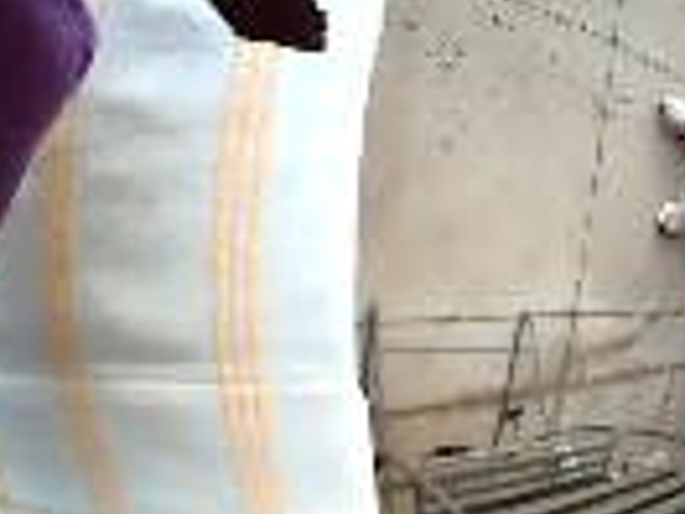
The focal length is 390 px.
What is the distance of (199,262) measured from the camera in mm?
129

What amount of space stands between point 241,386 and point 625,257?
3.914 feet

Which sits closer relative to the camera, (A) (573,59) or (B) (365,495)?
(B) (365,495)

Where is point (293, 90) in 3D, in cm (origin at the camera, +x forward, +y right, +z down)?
(12.3, -1.8, -4.9)

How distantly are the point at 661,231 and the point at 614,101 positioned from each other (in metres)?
0.461

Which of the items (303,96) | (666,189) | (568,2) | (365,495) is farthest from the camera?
(666,189)

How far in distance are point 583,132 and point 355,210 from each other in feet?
3.346

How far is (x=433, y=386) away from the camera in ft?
3.215

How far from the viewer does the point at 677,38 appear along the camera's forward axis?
0.842m

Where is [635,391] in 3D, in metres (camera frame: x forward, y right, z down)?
(1.063, 1.003, 0.485)

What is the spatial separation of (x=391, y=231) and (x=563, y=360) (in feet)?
2.119

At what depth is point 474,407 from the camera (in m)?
1.001

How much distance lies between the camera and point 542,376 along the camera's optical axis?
1008 mm

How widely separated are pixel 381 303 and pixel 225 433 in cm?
80.4

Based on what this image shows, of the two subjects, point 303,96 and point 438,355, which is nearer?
point 303,96

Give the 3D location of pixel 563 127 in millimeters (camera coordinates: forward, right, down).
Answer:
(886, 528, -358)

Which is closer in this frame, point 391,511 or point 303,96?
point 303,96

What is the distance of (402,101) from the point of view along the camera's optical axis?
85.7 cm

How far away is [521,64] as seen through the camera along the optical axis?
0.852m

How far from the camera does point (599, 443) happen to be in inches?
23.63

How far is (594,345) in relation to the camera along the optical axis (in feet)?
3.305

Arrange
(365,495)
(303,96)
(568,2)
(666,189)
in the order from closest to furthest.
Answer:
(303,96) → (365,495) → (568,2) → (666,189)

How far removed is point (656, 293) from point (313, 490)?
1333 mm
